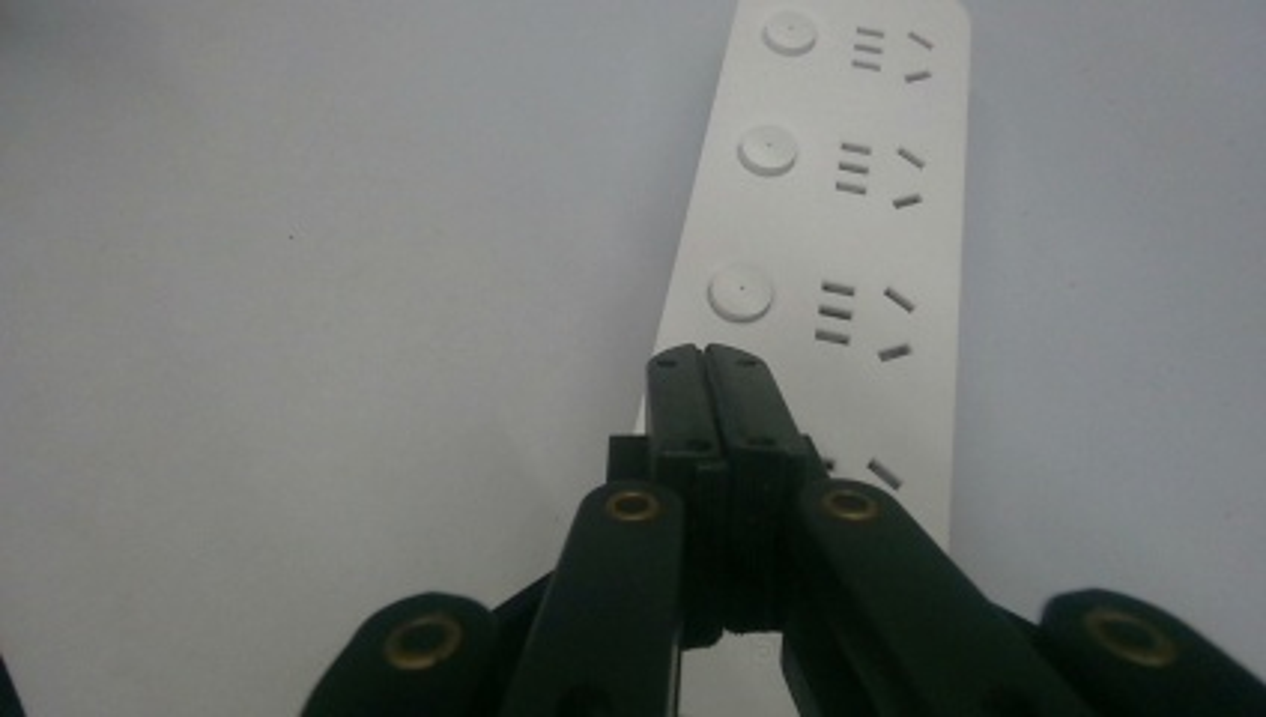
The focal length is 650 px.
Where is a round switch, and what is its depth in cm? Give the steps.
Position in the image: (741, 288)
Opposite edges: (709, 294), (771, 294)
Span in the image = 771 - 709 = 62 px
Actual span ~ 1.4 cm
Depth = focal length * actual span / span in the image = 650 * 1.4 / 62 = 14.7 cm
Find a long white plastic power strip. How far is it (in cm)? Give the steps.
Position in the image: (819, 255)
Opposite edges: (679, 259), (960, 272)
Span in the image = sqrt((960 - 679)**2 + (272 - 259)**2) = 281 px
Actual span ~ 6.6 cm
Depth = focal length * actual span / span in the image = 650 * 6.6 / 281 = 15.3 cm
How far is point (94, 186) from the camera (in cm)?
19.5
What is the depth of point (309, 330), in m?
0.179
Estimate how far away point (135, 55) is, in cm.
21.6
